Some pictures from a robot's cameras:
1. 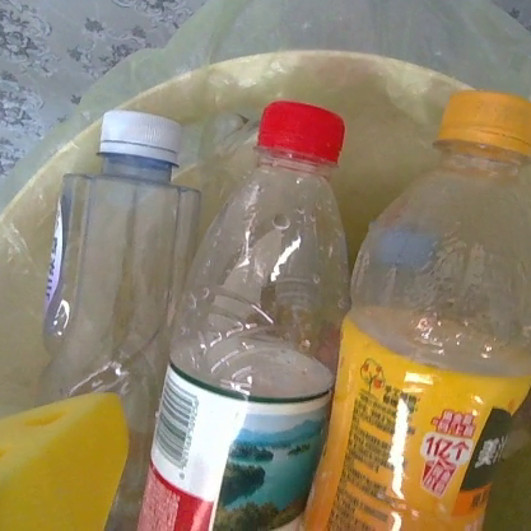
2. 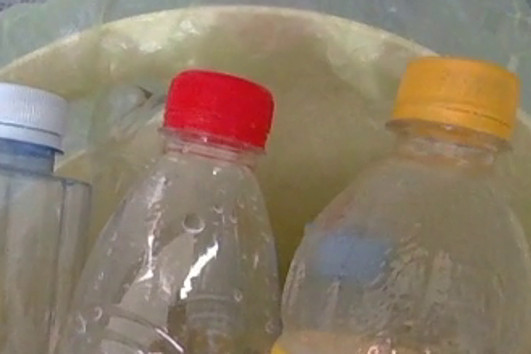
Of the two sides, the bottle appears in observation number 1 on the right.
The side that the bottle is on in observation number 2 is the right.
